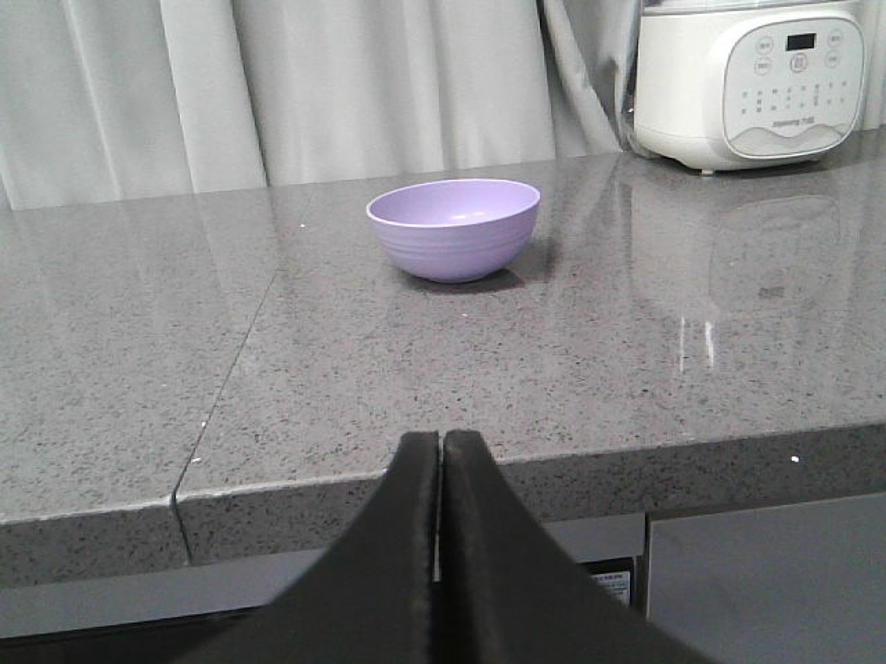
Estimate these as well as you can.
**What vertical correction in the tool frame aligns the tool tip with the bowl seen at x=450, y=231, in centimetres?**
down by 4.7 cm

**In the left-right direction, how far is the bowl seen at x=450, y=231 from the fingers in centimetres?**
right by 1.0 cm

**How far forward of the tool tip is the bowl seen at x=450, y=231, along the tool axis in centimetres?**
approximately 35.5 cm

